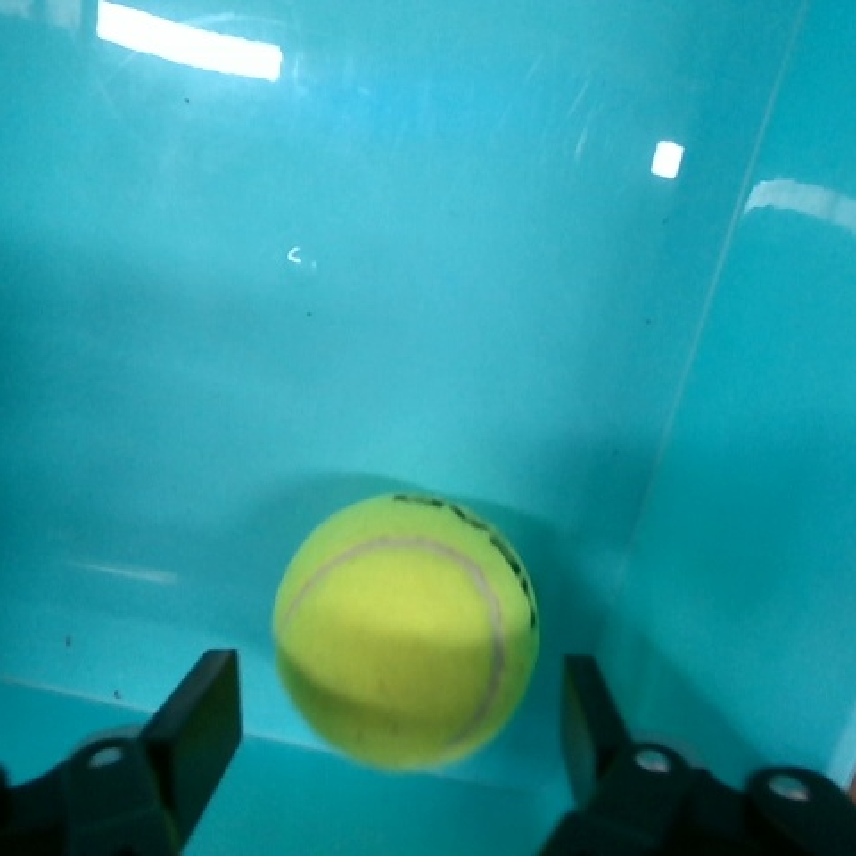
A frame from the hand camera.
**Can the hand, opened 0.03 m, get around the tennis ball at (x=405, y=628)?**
No.

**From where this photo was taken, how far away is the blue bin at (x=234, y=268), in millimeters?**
Approx. 184 mm.

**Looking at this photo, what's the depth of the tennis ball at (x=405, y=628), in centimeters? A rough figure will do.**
Approx. 15 cm.

